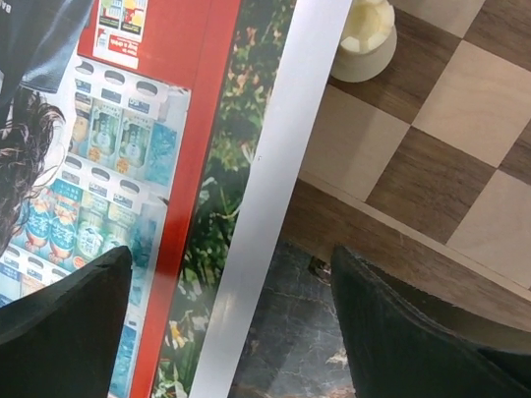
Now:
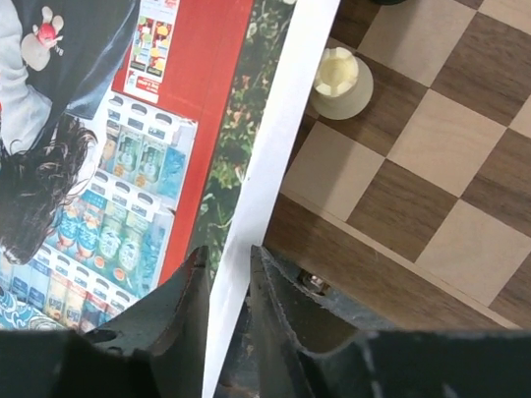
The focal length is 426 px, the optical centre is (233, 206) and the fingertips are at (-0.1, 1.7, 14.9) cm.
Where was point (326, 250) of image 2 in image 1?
[344, 235]
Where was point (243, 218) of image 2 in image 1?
[255, 206]
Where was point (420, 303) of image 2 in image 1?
[451, 288]
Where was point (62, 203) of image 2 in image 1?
[28, 196]
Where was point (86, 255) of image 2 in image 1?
[62, 255]
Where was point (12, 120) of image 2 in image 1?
out of view
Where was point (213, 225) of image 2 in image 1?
[217, 215]
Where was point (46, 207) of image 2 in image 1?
[9, 202]
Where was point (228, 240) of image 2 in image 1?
[235, 233]
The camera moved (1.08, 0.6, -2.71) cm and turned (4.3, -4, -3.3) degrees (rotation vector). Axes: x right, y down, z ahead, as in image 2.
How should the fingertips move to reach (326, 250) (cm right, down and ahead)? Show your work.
Match in image 1: (344, 235)
Lens distortion: small
Without the rotation = (344, 235) rotated by (-4.3, 4, 3.3) degrees = (375, 276)
Disparity in x = 375 - 326 = 49 px
Pixels from centre = 375 - 233 = 142 px
Depth = (focal length * move right - pixels from centre * move ahead) / disparity = (426 * 1.08 - 142 * (-2.71)) / 49 = (460.08 - (-384.82)) / 49 = 844.9 / 49 = 17.2 cm
Right of the camera = (x - centre x) * depth / focal length = (326 - 233) * 17.2 / 426 = 3.8 cm
Down from the camera = (y - centre y) * depth / focal length = (250 - 206) * 17.2 / 426 = 1.8 cm
From the fingertips = (right, down, depth) - fingertips = (3.8, 1.8, 17.2) - (-0.1, 1.7, 14.9) = (3.9, 0.1, 2.3) cm
Between the fingers? no
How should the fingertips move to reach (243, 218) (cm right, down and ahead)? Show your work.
Match in image 1: (255, 206)
Lens distortion: small
Without the rotation = (255, 206) rotated by (-4.3, 4, 3.3) degrees = (284, 240)
Disparity in x = 284 - 243 = 41 px
Pixels from centre = 284 - 233 = 51 px
Depth = (focal length * move right - pixels from centre * move ahead) / disparity = (426 * 1.08 - 51 * (-2.71)) / 41 = (460.08 - (-138.21)) / 41 = 598.29 / 41 = 14.6 cm
Right of the camera = (x - centre x) * depth / focal length = (243 - 233) * 14.6 / 426 = 0.3 cm
Down from the camera = (y - centre y) * depth / focal length = (218 - 206) * 14.6 / 426 = 0.4 cm
From the fingertips = (right, down, depth) - fingertips = (0.3, 0.4, 14.6) - (-0.1, 1.7, 14.9) = (0.4, -1.3, -0.3) cm
Between the fingers? maybe
